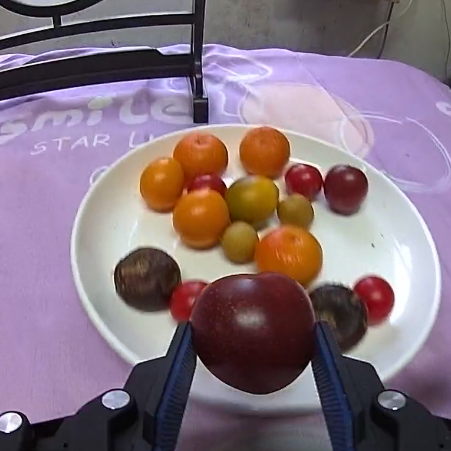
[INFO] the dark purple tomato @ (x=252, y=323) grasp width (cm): 3.8
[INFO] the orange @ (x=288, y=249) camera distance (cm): 22.2
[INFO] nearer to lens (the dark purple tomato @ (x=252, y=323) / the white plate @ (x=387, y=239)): dark purple tomato
